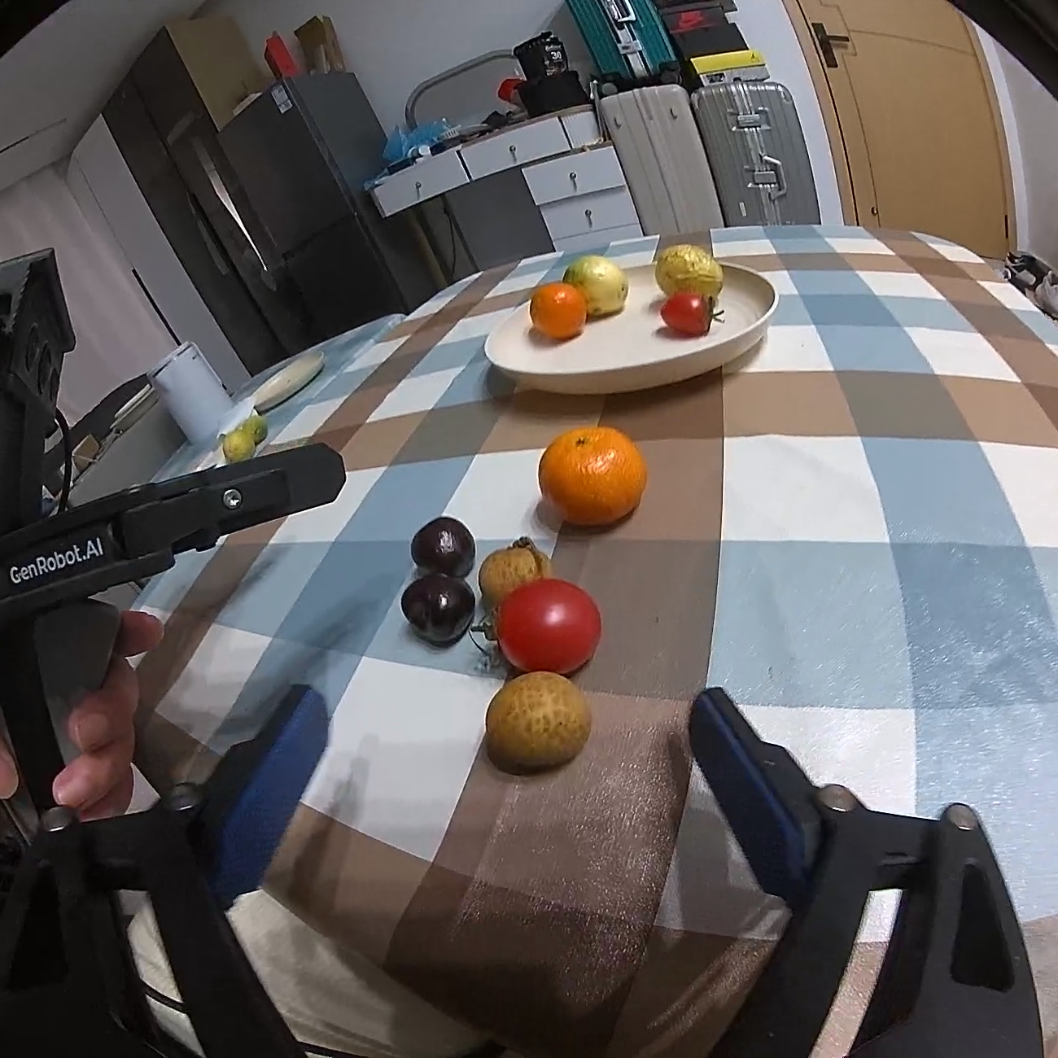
Question: distance from camera to the speckled tan fruit at (535, 721)? Use centimetres. Reply in plain English.
Answer: About 12.5 centimetres from the camera.

Question: distance from camera to the red tomato at (549, 622)? Use centimetres. Reply in plain English.
Answer: About 14.4 centimetres from the camera.

Question: distance from camera to the green fruit at (595, 277)? Use centimetres. Reply in plain English.
Answer: About 31.8 centimetres from the camera.

Question: Before I do anything, I need to know how wide the speckled tan fruit at (535, 721) is. Use centimetres. Reply in plain English.
Answer: Something like 2.8 centimetres.

